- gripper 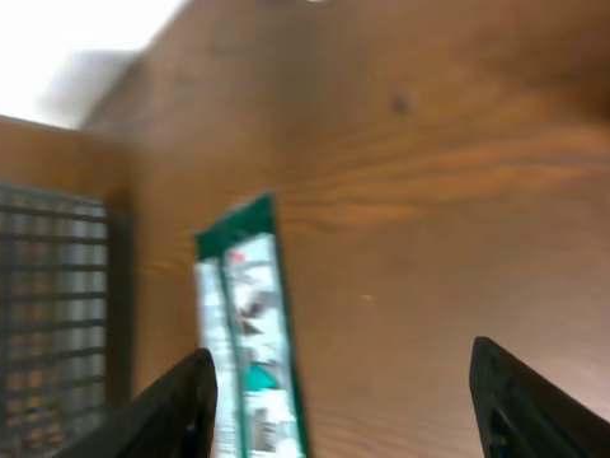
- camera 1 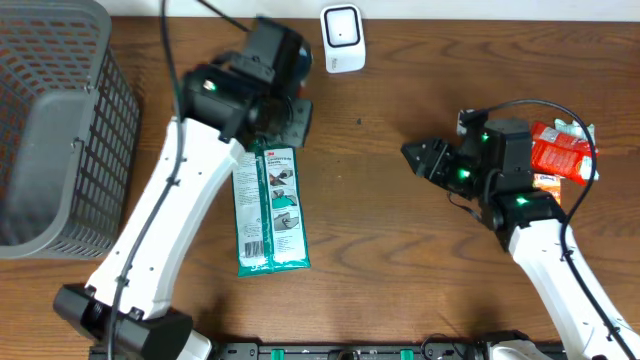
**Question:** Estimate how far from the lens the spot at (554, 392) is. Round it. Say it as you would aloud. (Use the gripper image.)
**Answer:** Seven centimetres.

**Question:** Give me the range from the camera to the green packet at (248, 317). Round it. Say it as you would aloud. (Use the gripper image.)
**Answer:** Thirty-eight centimetres.

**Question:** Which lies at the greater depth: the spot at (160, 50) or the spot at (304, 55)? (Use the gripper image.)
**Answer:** The spot at (160, 50).

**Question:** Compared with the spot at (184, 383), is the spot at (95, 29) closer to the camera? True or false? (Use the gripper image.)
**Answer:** False.

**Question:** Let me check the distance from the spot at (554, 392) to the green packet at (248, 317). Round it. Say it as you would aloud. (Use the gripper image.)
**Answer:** Thirty-three centimetres.

